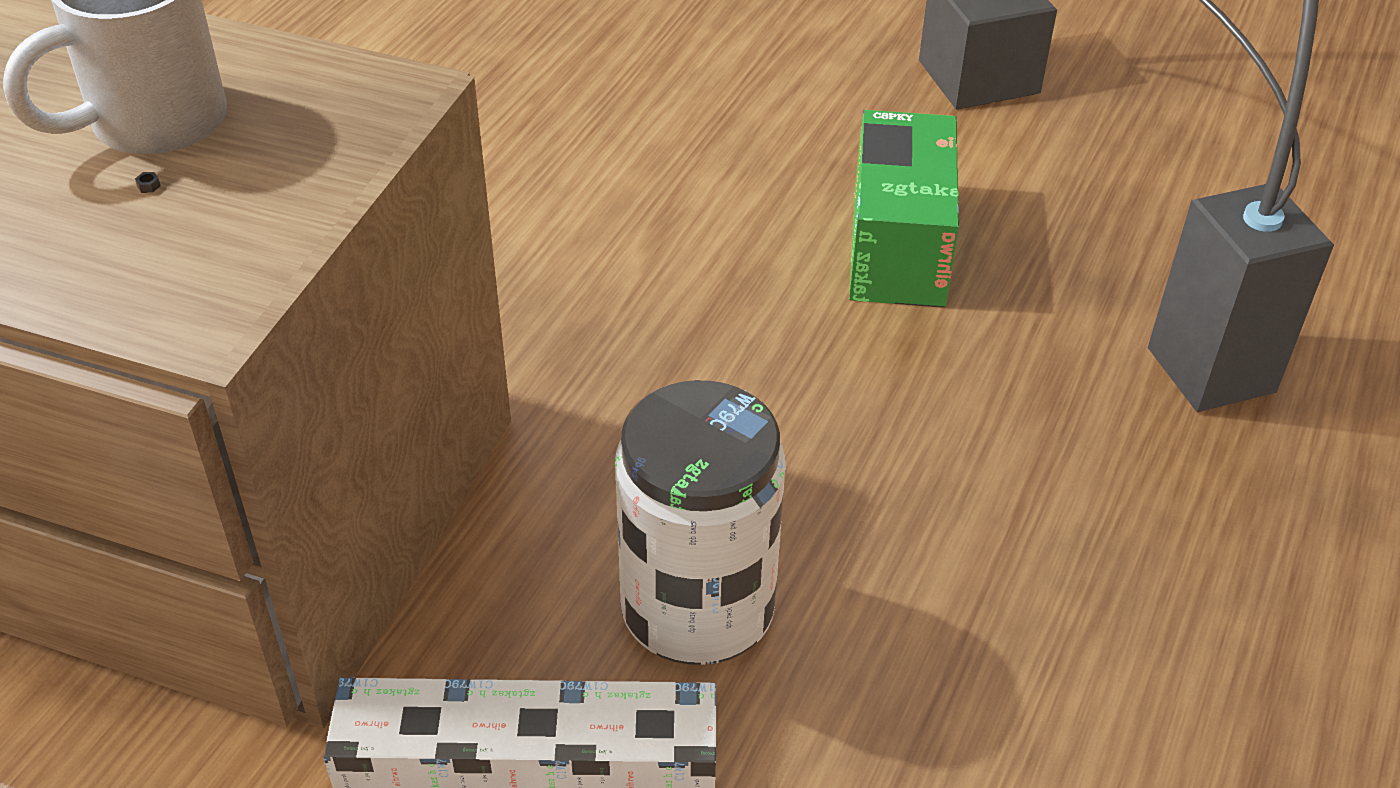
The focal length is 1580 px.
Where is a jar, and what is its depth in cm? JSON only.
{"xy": [699, 520], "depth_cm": 78.2}
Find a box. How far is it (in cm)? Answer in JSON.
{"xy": [521, 734], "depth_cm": 79.9}
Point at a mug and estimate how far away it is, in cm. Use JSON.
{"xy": [128, 73], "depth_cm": 73.5}
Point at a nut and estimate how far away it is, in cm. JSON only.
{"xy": [147, 182], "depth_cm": 74.5}
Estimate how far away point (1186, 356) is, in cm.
100.9
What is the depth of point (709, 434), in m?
0.798
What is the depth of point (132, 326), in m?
0.683
